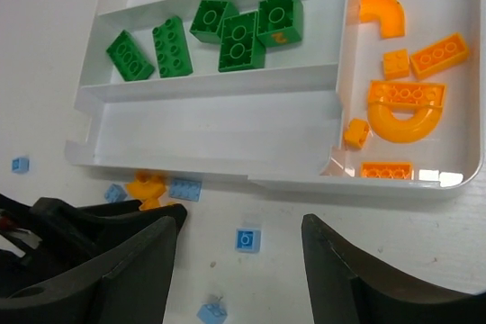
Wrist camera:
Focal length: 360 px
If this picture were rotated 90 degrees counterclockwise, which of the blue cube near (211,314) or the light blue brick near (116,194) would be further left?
the light blue brick

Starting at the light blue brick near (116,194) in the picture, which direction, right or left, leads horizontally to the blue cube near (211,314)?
right

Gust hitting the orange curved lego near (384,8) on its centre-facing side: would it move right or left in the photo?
right

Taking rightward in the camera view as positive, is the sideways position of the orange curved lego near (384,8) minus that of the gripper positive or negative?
positive

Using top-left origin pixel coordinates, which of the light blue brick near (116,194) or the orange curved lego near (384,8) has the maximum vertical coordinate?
the light blue brick

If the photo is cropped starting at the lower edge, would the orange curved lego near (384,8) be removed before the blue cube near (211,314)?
no

